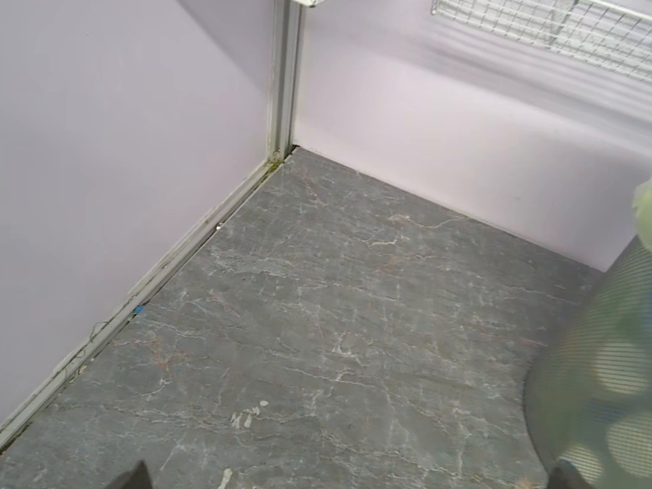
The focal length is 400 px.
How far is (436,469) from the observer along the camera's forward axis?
0.357 m

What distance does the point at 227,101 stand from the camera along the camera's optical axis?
54.1 cm

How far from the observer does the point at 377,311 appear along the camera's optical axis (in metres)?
0.474

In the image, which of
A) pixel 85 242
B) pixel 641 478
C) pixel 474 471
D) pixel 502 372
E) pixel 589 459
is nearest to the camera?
pixel 641 478

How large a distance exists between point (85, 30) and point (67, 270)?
0.632ft

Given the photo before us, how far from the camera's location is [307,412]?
37.8cm

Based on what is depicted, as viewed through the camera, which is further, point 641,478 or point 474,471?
point 474,471

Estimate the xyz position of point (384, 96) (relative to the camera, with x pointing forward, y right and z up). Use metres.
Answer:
(0.617, 0.091, 0.208)

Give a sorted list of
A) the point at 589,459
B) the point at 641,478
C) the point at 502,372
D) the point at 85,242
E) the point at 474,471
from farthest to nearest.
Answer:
the point at 502,372, the point at 85,242, the point at 474,471, the point at 589,459, the point at 641,478

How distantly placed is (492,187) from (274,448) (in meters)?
0.481

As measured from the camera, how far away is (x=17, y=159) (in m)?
0.303

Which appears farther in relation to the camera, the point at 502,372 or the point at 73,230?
the point at 502,372

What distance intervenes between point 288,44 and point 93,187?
0.363 metres

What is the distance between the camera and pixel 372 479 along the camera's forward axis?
0.343 metres

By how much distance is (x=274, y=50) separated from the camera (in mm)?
611

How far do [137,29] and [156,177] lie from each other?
0.143 meters

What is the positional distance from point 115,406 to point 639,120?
0.668m

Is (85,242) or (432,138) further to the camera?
(432,138)

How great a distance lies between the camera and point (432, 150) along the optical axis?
0.630 meters

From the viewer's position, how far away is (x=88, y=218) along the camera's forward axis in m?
0.383

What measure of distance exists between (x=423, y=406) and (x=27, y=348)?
0.376 meters

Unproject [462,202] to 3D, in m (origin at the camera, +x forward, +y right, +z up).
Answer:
(0.652, 0.225, 0.062)

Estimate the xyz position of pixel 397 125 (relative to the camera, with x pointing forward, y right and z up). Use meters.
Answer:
(0.632, 0.114, 0.172)
